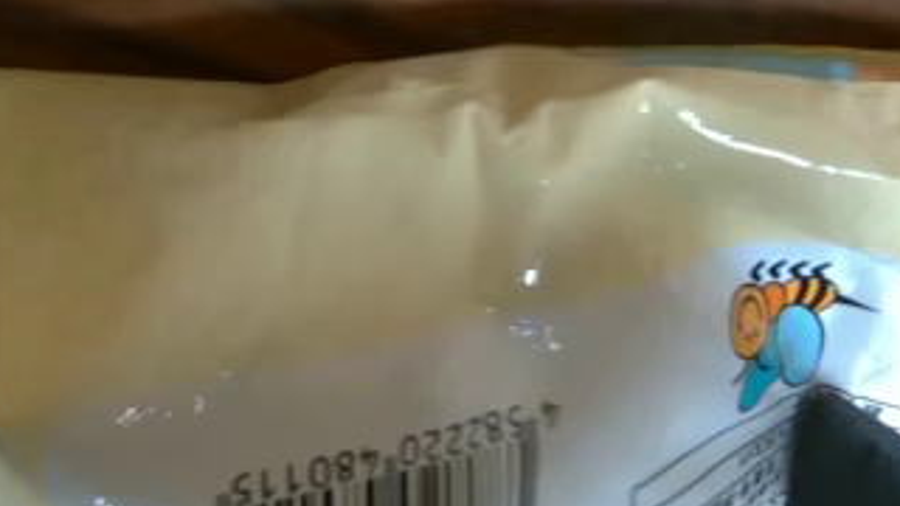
shift to point the jaws at the packet (inches; positive means right and down)	(+0.0, -0.9)
